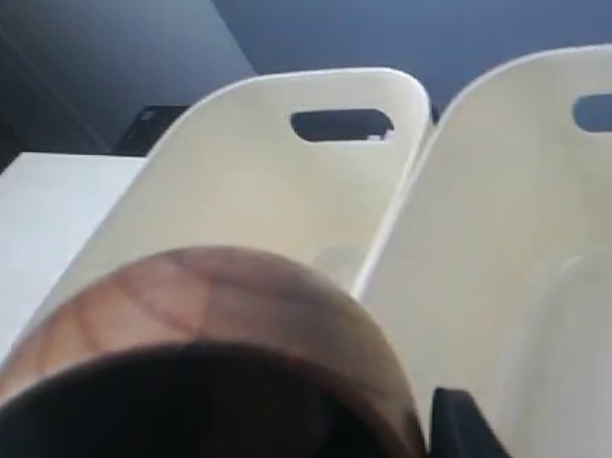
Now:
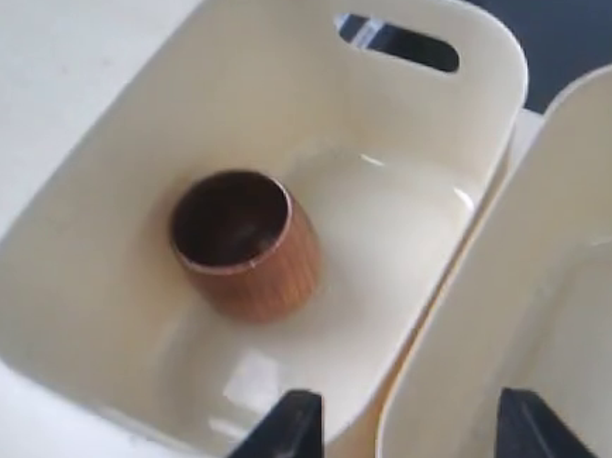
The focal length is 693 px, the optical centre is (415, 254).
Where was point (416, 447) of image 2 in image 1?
hidden
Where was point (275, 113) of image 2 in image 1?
[265, 220]
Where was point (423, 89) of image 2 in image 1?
[376, 161]
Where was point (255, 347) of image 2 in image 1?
hidden
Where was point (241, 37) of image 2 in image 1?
[217, 154]
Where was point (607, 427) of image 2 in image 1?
[610, 425]
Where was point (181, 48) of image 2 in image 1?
[161, 166]
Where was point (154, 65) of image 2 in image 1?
[139, 180]
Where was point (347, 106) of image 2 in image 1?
[328, 202]
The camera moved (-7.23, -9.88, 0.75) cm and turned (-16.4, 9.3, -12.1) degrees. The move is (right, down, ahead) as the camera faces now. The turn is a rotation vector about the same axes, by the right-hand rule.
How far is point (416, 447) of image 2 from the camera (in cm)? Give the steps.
Match in image 1: hidden, so can't triangulate
Depth by eye: about 27.8 cm
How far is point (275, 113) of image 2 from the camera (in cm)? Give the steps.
Match in image 1: (265, 220)
Lens distortion: small
Without the rotation = (265, 220) rotated by (16.4, -9.3, 12.1) degrees = (162, -42)
Disparity in y = -42 - 113 = -155 px
Pixels from centre = -42 - 254 = -296 px
Depth = (focal length * move down - pixels from centre * move ahead) / disparity = (693 * (-9.88) - (-296) * 0.75) / (-155) = (-6846.84 - (-222)) / (-155) = -6624.84 / (-155) = 42.7 cm
